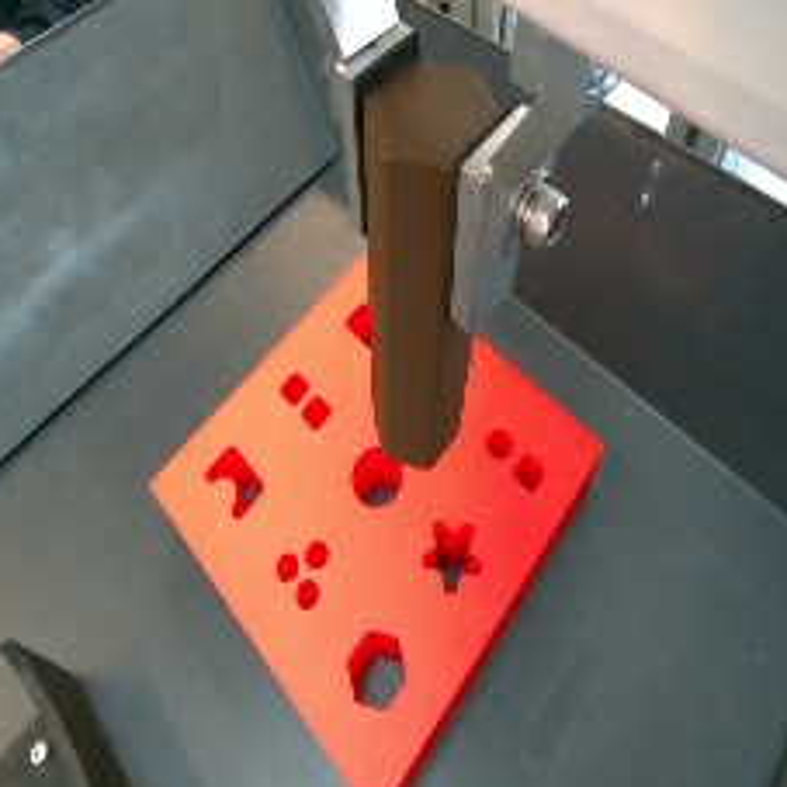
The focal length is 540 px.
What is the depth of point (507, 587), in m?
0.338
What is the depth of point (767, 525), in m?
0.394
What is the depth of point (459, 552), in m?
0.372
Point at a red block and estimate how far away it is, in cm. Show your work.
Pixel: (341, 563)
Endpoints: (228, 400), (494, 633)
Size in the image = √((494 - 228)² + (633 - 400)²) = 354 px
Real size ≈ 23.0 cm
Depth = focal length · real size / size in the image = 540 · 23.0 / 354 = 35.1 cm
